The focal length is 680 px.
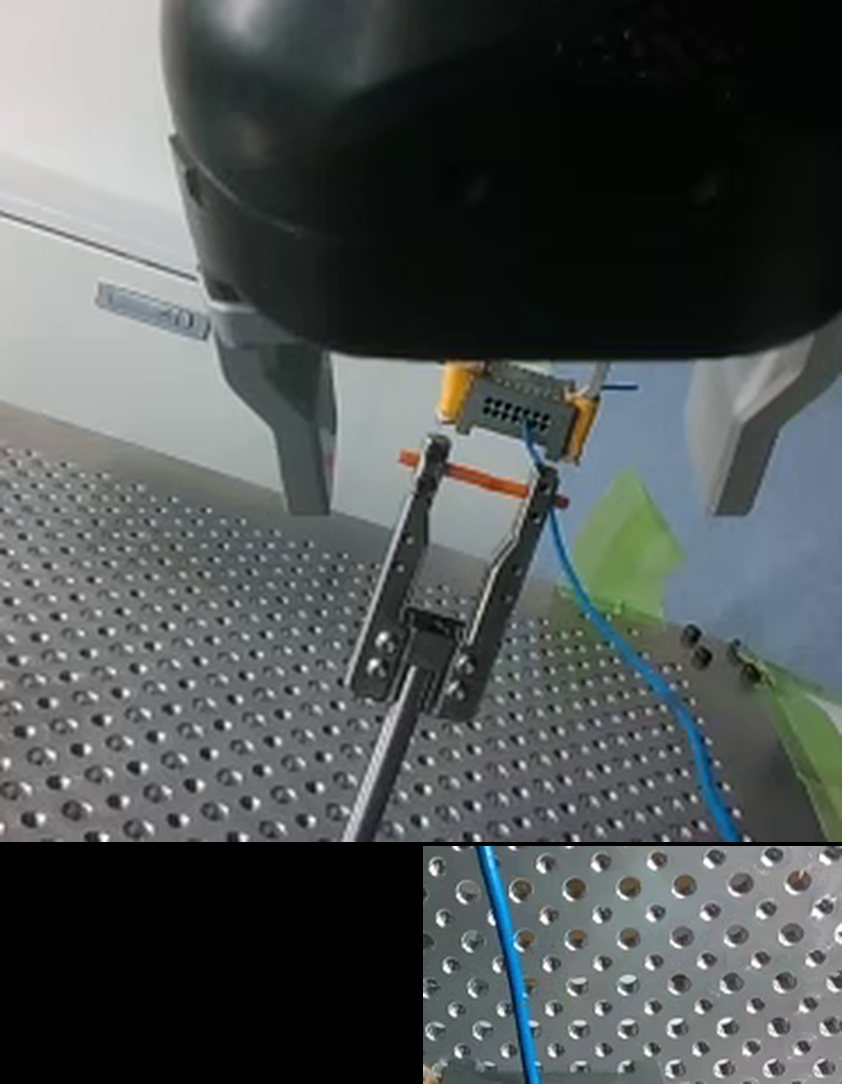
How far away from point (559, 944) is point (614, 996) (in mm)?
30

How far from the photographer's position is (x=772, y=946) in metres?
0.26

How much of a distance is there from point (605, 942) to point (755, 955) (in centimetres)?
5.6

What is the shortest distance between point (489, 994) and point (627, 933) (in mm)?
58

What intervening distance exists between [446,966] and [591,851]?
0.07 meters

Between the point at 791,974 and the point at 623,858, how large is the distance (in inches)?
3.01

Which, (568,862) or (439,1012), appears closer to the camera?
(568,862)

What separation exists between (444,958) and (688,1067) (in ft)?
0.35

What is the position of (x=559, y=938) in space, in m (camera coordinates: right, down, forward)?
(-0.027, -0.010, 0.252)

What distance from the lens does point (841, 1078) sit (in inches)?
11.09

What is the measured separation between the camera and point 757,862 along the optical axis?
9.59 inches

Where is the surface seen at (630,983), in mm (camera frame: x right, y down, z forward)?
(-1, 7, 266)

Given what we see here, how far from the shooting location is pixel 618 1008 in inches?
10.42

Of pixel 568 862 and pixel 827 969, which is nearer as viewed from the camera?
pixel 568 862

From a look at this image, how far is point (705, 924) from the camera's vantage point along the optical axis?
252 millimetres

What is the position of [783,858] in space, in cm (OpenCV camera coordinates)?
(5.1, -3.6, 24.3)

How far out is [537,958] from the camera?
25.5cm

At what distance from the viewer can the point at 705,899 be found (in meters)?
0.25

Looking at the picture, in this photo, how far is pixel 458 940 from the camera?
0.25m

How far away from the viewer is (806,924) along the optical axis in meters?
0.25
